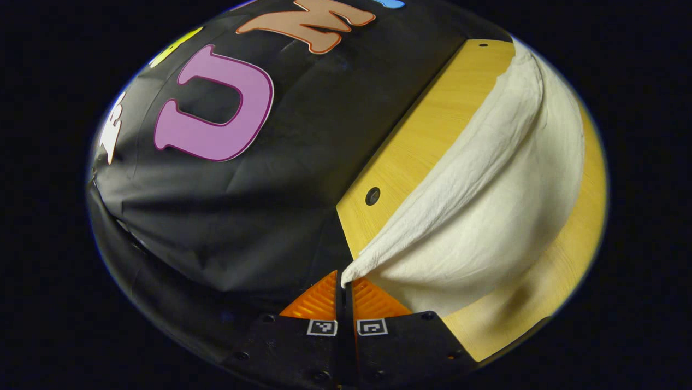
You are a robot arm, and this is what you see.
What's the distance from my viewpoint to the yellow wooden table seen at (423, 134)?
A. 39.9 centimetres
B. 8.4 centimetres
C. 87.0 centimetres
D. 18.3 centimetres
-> A
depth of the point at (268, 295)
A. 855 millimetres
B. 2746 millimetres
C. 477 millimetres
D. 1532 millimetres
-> C
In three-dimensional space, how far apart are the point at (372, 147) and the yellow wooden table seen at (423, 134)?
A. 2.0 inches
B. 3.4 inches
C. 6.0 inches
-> C
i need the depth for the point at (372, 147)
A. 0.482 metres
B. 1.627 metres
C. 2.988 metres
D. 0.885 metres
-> A
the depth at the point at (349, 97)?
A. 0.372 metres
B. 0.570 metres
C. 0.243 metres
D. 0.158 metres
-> A
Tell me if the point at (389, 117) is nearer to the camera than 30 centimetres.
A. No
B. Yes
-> A
